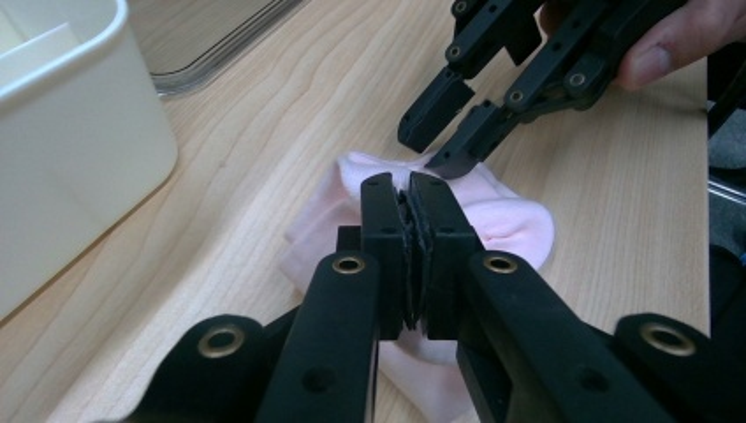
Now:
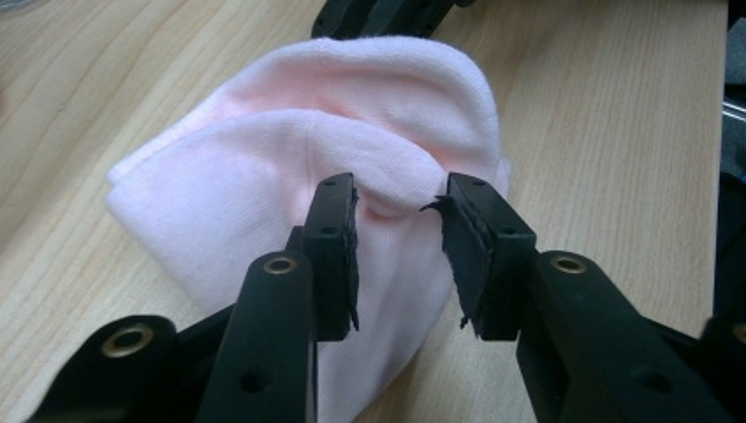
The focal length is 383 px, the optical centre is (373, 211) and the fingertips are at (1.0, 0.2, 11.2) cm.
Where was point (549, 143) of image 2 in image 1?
[580, 212]
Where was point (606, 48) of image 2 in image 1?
[617, 144]
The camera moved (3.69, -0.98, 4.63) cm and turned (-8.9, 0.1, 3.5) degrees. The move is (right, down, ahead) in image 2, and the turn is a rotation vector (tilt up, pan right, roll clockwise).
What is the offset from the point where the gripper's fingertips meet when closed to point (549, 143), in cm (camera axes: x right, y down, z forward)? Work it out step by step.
Same point in image 1: (580, 212)
Lens distortion: small
With the camera's turn undone = (580, 212) rotated by (8.9, -0.1, -3.5) degrees = (580, 139)
Shift in x = 580 - 549 = 31 px
Pixels from centre = 580 - 373 = 207 px
Depth = (focal length * move right - pixels from centre * move ahead) / shift = (383 * 3.69 - 207 * 4.63) / 31 = (1413.27 - 958.41) / 31 = 454.86 / 31 = 14.7 cm
Right of the camera = (x - centre x) * depth / focal length = (549 - 373) * 14.7 / 383 = 6.8 cm
Down from the camera = (y - centre y) * depth / focal length = (143 - 211) * 14.7 / 383 = -2.6 cm
From the fingertips = (right, down, depth) - fingertips = (6.8, -2.6, 14.7) - (1.0, 0.2, 11.2) = (5.8, -2.8, 3.5) cm
Between the fingers? no
